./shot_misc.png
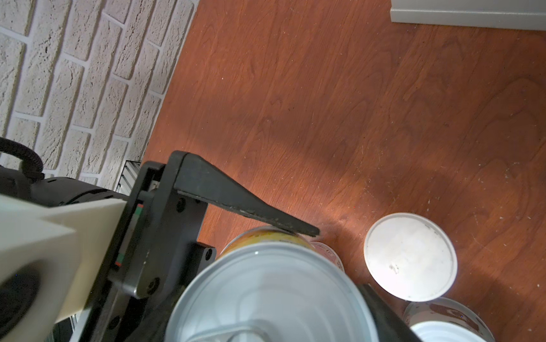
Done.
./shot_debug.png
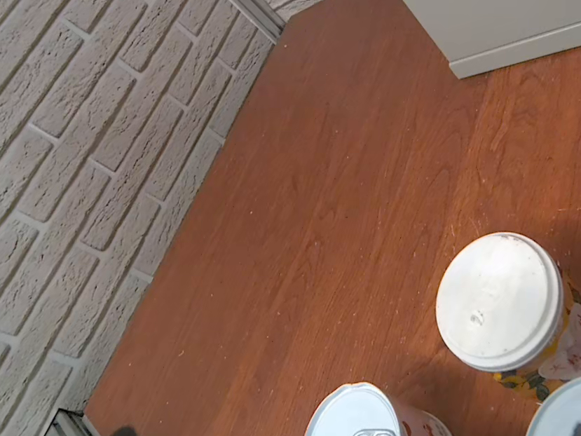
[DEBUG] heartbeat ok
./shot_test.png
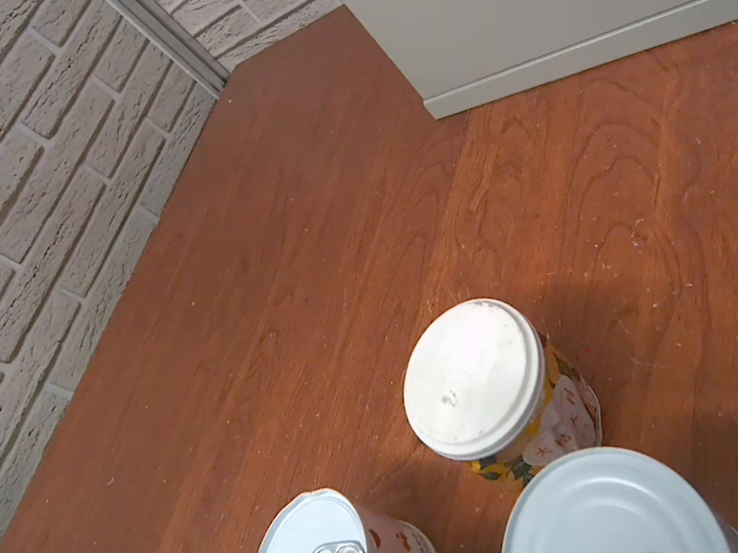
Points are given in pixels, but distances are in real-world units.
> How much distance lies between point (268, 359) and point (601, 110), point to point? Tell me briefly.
Close to 304 millimetres.
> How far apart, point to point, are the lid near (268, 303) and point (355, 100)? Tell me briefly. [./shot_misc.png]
About 281 millimetres apart.
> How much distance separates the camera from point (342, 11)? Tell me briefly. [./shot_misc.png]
Roughly 323 millimetres.
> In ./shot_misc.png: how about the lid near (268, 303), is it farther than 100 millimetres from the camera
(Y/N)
N.
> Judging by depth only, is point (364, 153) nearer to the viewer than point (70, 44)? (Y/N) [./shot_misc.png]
Y.
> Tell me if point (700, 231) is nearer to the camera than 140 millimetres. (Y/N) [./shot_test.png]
N.
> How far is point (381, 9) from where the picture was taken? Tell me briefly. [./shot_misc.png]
That's 292 millimetres.
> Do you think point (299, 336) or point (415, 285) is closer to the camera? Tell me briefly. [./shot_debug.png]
That would be point (415, 285).
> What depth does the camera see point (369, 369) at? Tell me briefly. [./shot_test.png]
I'd estimate 395 millimetres.
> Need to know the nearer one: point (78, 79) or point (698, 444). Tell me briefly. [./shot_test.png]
The closer one is point (698, 444).
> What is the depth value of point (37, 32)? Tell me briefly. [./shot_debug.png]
Around 746 millimetres.
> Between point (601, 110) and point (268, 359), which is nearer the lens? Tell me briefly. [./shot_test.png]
Point (601, 110) is closer to the camera.
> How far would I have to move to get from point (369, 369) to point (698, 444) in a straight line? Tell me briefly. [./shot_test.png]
Roughly 204 millimetres.
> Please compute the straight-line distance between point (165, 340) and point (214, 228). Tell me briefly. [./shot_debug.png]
It comes to 149 millimetres.
